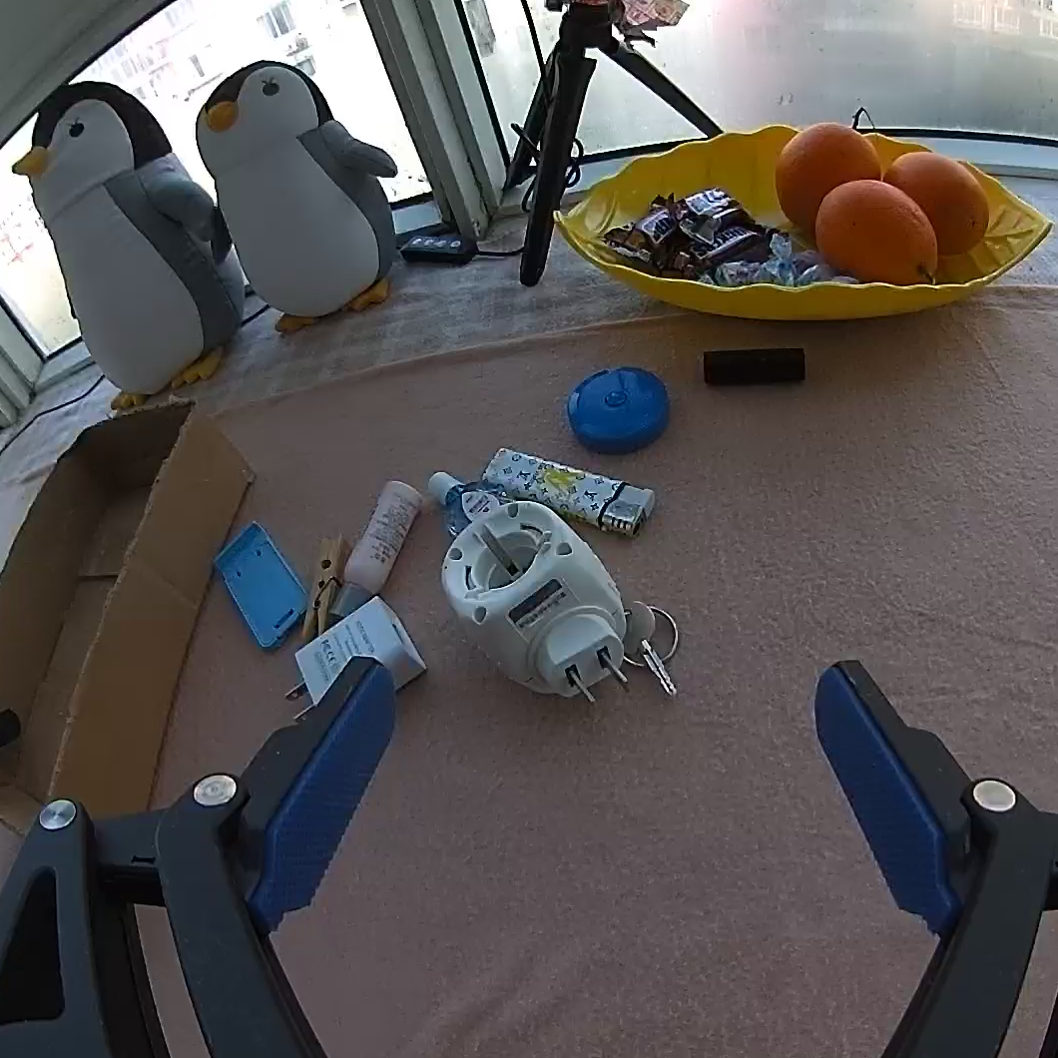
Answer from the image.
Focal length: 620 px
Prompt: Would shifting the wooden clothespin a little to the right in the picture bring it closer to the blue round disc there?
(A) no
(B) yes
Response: (B)

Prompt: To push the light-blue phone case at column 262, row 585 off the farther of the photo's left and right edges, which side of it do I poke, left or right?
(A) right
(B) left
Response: (B)

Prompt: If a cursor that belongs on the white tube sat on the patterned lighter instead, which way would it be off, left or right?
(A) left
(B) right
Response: (B)

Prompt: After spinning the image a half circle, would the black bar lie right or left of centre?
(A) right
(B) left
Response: (B)

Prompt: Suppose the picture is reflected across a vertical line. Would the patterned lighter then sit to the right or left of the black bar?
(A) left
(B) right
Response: (B)

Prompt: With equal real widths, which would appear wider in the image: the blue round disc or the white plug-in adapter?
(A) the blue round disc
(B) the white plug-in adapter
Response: (B)

